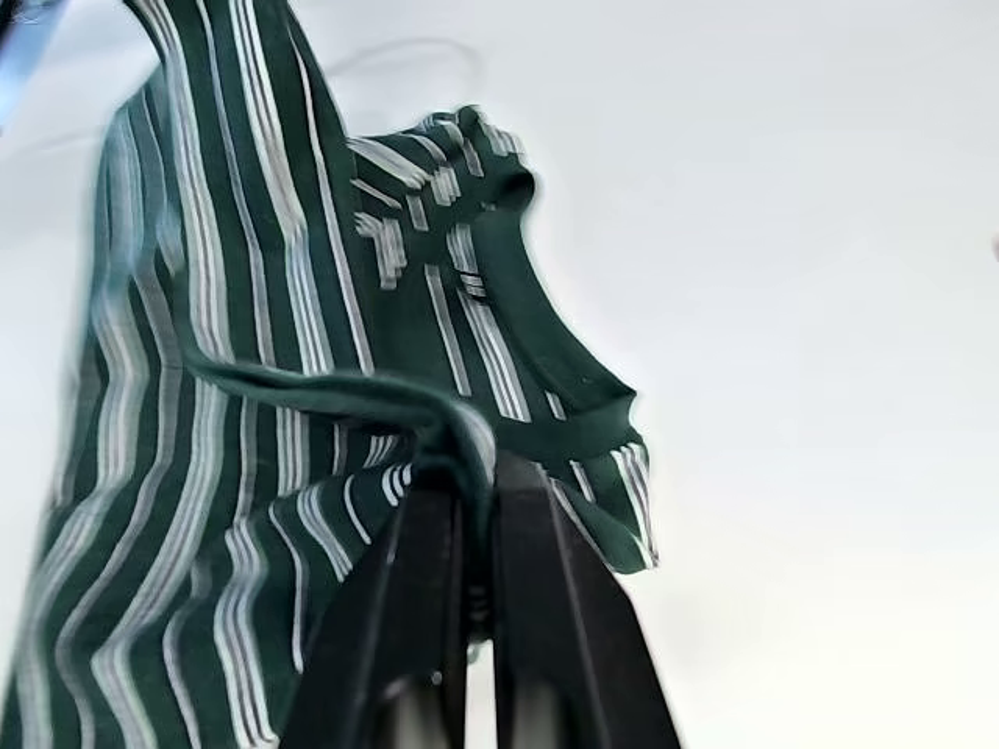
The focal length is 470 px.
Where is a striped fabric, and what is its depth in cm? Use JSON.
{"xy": [320, 315], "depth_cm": 20.5}
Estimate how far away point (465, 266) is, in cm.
22.5
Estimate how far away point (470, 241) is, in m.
0.230
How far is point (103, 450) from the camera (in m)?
0.200
